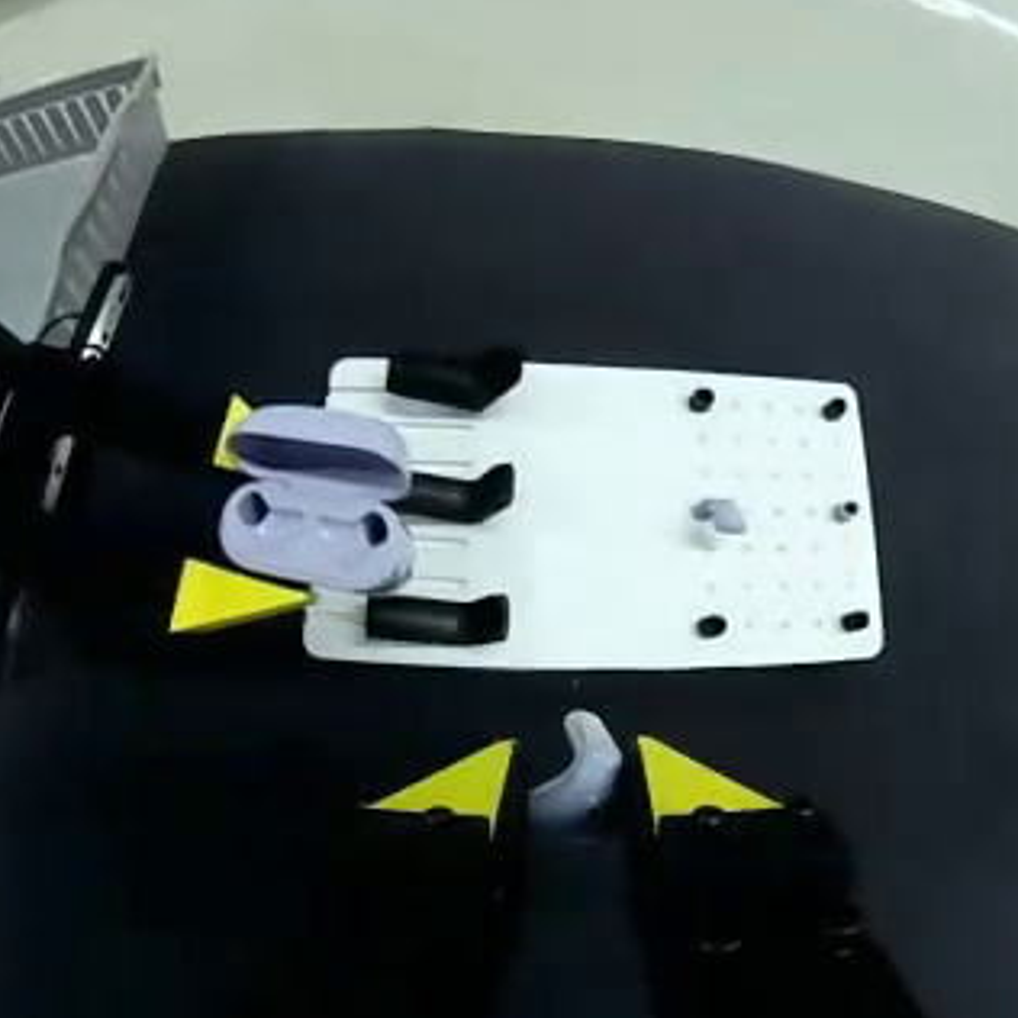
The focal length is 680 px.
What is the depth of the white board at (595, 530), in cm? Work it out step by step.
Real size: about 15.6 cm
Endpoints: (591, 668), (601, 369)
Size in pixels = sqrt((601 - 591)^2 + (668 - 369)^2) = 299 px
Depth = focal length * real size / size in pixels = 680 * 15.6 / 299 = 35.5 cm
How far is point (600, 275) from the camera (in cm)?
38.4
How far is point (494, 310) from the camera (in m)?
0.368
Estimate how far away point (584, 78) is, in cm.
46.5
